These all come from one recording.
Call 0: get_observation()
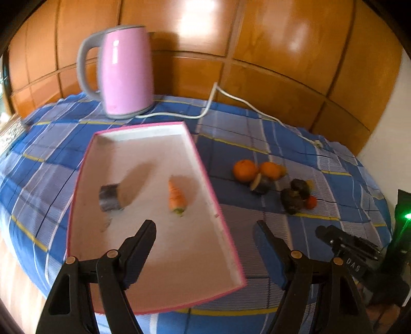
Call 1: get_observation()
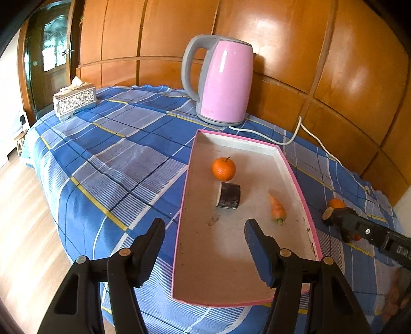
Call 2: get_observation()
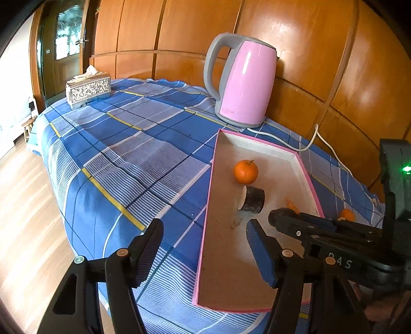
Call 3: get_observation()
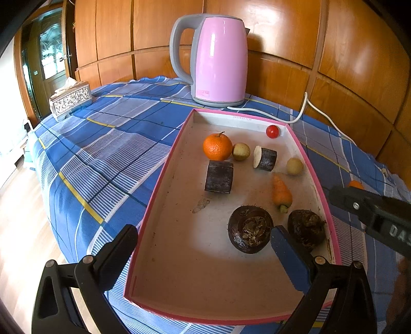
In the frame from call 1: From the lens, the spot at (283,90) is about 42.9 cm away.
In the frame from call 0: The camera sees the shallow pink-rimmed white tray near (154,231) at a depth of 10.2 cm.
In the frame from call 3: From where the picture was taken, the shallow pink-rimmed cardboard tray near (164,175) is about 16.6 cm away.
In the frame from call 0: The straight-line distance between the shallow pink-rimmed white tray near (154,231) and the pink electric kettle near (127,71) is 34.9 cm.
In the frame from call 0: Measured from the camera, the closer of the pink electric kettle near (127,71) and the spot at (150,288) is the spot at (150,288).
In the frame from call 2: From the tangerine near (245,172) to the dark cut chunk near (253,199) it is 5.3 cm.
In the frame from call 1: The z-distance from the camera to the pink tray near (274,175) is 29.1 cm.
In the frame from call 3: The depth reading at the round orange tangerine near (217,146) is 19.4 cm.
